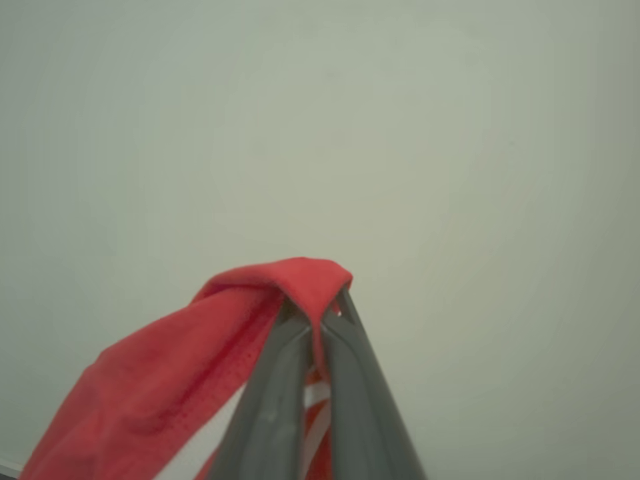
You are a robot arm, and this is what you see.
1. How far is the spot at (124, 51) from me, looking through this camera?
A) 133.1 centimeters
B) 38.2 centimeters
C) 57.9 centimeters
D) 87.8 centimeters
C
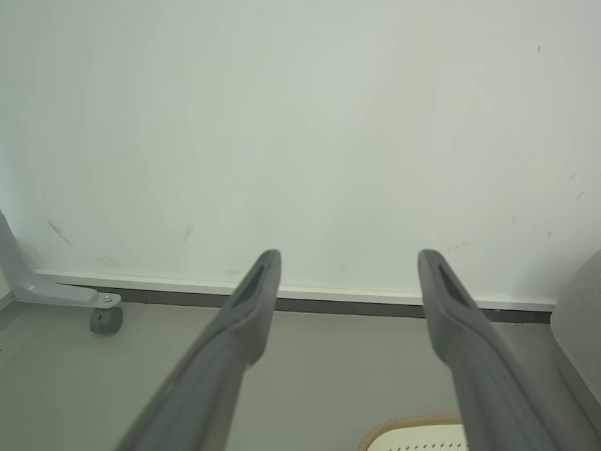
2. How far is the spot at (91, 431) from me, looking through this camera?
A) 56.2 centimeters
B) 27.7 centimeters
A
